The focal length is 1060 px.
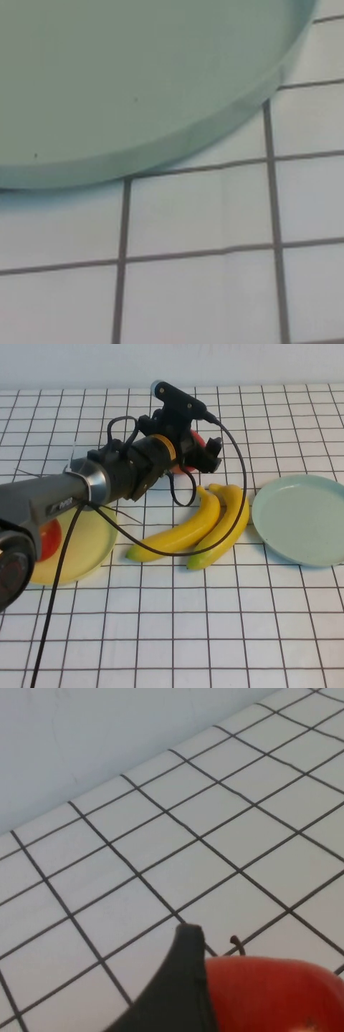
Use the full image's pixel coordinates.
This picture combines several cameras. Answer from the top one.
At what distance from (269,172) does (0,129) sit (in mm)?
105

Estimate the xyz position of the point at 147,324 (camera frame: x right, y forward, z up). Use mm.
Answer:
(-7, 315, -45)

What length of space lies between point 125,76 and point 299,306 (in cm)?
13.9

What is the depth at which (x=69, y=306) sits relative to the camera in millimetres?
326

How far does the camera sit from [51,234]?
353mm

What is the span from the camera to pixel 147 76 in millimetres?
409

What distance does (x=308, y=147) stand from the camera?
0.365 meters

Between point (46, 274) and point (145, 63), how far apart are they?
0.367 feet

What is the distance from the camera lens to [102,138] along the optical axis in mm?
382

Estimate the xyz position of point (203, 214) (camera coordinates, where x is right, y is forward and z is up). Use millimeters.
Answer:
(10, 349, -14)

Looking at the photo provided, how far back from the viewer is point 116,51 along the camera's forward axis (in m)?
0.425

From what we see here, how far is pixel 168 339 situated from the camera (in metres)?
0.308

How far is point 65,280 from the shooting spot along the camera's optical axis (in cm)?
33.5

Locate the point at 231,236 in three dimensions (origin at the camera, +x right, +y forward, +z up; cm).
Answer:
(1.9, 33.8, -2.1)

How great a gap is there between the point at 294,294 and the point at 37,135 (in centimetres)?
12.6

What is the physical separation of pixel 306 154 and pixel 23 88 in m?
0.120

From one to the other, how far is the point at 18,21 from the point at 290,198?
16.7cm

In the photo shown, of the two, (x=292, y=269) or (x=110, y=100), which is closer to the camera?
(x=292, y=269)

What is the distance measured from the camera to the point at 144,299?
323 millimetres
